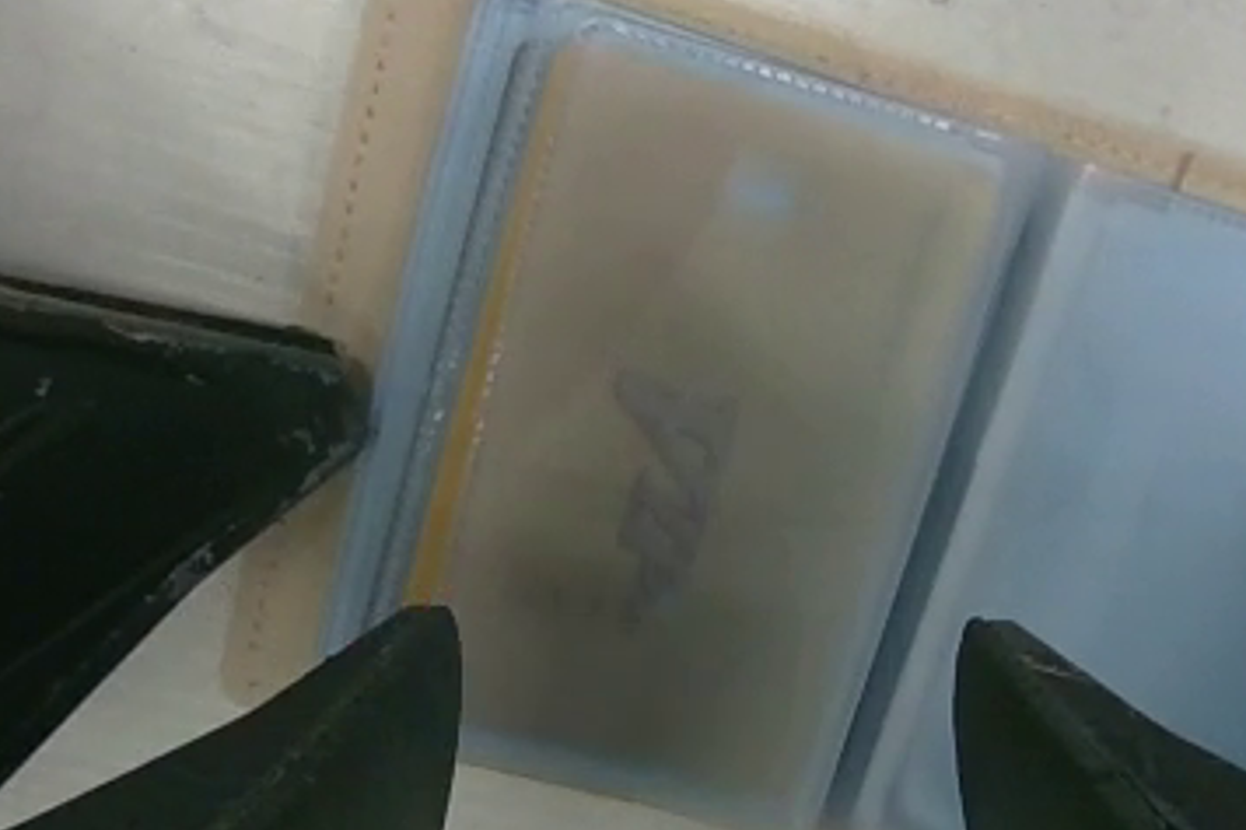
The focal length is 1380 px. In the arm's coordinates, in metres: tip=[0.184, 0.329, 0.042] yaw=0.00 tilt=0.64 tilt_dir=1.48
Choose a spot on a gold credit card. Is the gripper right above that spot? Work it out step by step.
Gold credit card: at (726, 334)
Where the gripper would land: (689, 548)
Gap right in the image ≈ 0.004 m
Gap up in the image ≈ 0.029 m
Image right, in the arm's axes = (cos(yaw), sin(yaw)) = (cos(0.00), sin(0.00)) = (1.000, 0.000)
Image up, in the arm's axes = (-sin(yaw), cos(yaw)) = (0.000, 1.000)
Move = gap right · image right + gap up · image up = 0.004 · (1.000, 0.000) + 0.029 · (0.000, 1.000) = (0.004, 0.029) m
Goal = tip + move = (0.184, 0.329) + (0.004, 0.029) = (0.188, 0.358) m
Distance to move = √(0.004² + 0.029²) = 0.029 m
Lined up (within 0.02 m)? 0.029 ≥ 0.02, so no
